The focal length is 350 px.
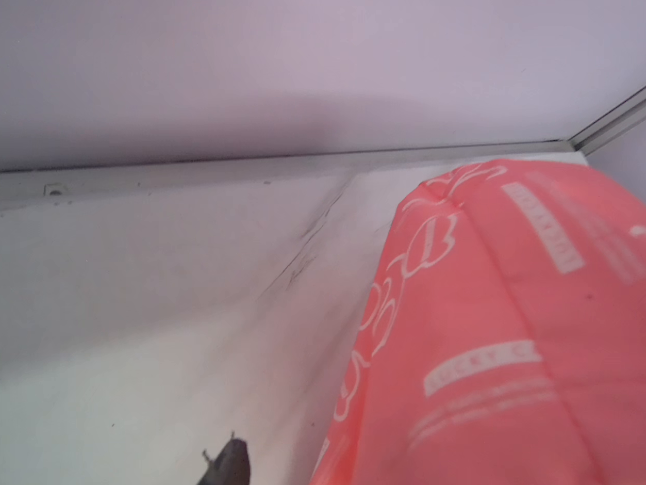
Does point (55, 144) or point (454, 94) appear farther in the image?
point (454, 94)

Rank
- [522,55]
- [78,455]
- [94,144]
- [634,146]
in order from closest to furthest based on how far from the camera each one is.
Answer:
[78,455] → [94,144] → [522,55] → [634,146]

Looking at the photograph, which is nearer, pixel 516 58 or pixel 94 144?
pixel 94 144

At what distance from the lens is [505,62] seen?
284 mm

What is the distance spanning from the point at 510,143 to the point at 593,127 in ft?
0.58

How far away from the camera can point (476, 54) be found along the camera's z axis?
264mm

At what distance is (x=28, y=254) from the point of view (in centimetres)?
18.0

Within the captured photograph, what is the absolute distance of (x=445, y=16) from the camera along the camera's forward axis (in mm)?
224

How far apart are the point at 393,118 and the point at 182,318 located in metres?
0.22

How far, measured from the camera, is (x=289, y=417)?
0.20 m

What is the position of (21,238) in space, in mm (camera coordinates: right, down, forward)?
(-154, -1, 182)

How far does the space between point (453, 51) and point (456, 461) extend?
0.851 ft

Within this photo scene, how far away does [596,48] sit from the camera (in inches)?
12.28

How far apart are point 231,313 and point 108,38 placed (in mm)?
141

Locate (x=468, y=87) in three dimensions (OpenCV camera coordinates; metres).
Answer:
(0.123, -0.122, 0.296)

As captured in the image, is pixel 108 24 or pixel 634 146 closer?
pixel 108 24

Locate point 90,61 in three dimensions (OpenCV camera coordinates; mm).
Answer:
(-111, -81, 175)

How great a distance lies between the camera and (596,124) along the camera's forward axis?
490 mm

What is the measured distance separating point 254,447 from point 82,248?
13.7 cm

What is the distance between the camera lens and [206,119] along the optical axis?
0.23 m

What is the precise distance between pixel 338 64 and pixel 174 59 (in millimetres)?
97

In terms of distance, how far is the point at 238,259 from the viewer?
0.22m

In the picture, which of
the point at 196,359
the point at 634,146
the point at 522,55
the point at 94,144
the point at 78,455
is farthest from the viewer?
the point at 634,146
